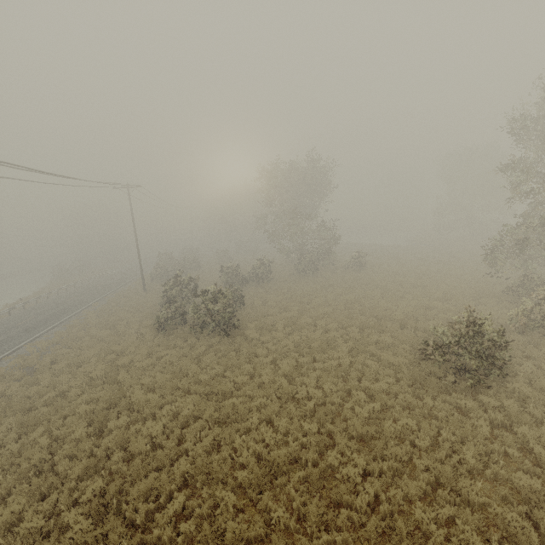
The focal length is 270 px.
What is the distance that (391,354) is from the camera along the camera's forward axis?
1277 cm

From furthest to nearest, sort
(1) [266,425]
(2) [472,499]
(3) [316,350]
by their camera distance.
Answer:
(3) [316,350], (1) [266,425], (2) [472,499]

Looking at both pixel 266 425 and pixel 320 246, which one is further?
pixel 320 246

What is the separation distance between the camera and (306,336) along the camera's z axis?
1620 cm

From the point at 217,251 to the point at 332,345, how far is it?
34437 mm

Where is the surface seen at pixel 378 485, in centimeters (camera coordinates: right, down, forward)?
(274, 550, 703)

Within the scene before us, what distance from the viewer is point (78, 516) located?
674cm

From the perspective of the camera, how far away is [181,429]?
10070 mm

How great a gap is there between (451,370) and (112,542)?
12.3 meters

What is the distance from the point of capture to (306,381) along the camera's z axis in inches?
445

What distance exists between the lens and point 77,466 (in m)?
8.29

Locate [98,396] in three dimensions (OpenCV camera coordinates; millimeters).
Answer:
(-7804, 5552, 12211)

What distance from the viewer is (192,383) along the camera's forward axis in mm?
12469

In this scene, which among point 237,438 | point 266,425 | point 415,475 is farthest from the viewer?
point 266,425

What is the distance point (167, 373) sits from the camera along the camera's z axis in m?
13.6

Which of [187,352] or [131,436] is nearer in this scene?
[131,436]

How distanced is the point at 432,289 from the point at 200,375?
1910 centimetres

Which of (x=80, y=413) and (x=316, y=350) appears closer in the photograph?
(x=80, y=413)

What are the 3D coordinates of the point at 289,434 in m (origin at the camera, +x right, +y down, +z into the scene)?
(0.57, 5.33, 8.95)

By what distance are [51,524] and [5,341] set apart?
19372 mm

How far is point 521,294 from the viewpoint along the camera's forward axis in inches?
680
